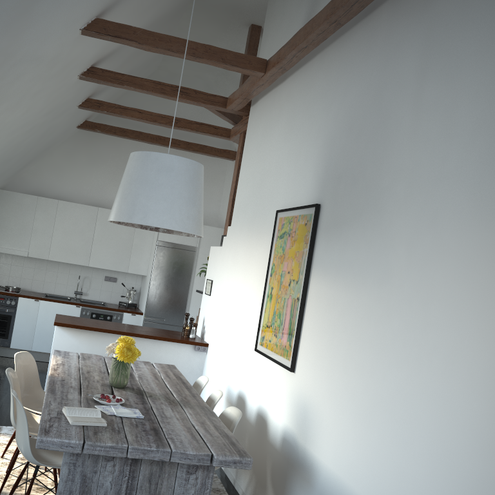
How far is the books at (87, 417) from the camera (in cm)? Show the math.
Edges: (66, 418), (105, 420)
Physical span ≈ 22.2 cm
Span in the image = √((105 − 66)² + (420 − 418)²) = 39 px
Focal length ≈ 570 px
Depth = focal length × physical span / span in the image = 570 × 22.2 / 39 = 324.5 cm
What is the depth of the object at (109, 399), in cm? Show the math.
Edges: (99, 398), (123, 399)
Physical span ≈ 16.0 cm
Span in the image = √((123 − 99)² + (399 − 398)²) = 24 px
Depth = focal length × physical span / span in the image = 570 × 16.0 / 24 = 380.0 cm
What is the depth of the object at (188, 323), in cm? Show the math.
Edges: (188, 312), (183, 336)
Physical span ≈ 28.1 cm
Span in the image = √((188 − 183)² + (336 − 312)²) = 25 px
Depth = focal length × physical span / span in the image = 570 × 28.1 / 25 = 640.7 cm
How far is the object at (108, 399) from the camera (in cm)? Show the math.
Edges: (92, 397), (124, 400)
Physical span ≈ 20.6 cm
Span in the image = √((124 − 92)² + (400 − 397)²) = 32 px
Depth = focal length × physical span / span in the image = 570 × 20.6 / 32 = 366.9 cm
